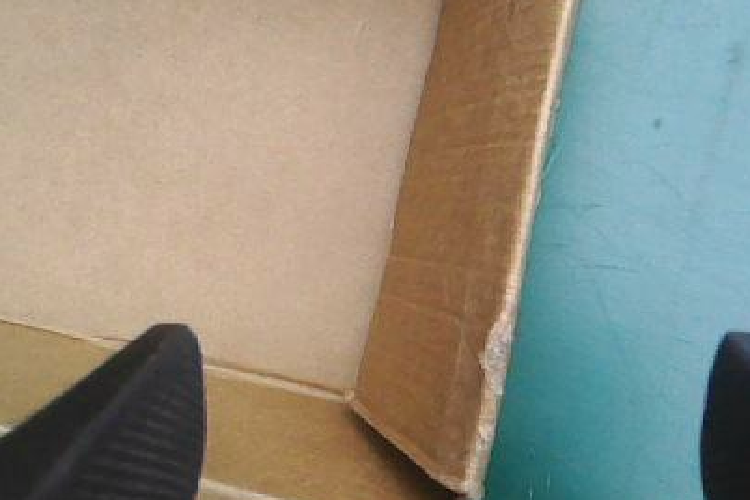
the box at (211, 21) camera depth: 351 mm.
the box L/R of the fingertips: Left.
